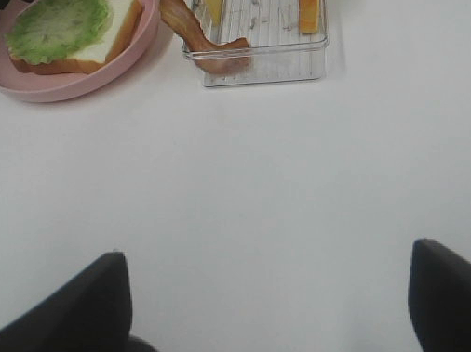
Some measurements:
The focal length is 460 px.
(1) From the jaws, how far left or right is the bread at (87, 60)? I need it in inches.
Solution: Left: 6.6 inches
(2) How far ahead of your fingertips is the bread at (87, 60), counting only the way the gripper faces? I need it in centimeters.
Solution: 37.6 centimeters
